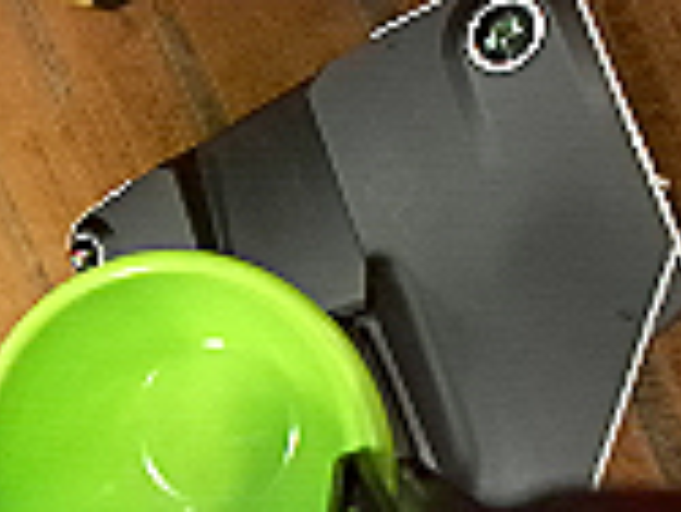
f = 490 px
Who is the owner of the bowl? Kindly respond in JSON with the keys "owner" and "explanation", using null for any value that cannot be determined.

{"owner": null, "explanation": "The owner of the bowl cannot be determined from the photograph."}

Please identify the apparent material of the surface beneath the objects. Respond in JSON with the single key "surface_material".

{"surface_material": "wood"}

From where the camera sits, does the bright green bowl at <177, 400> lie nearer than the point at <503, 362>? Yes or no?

Yes.

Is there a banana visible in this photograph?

No, there is not.

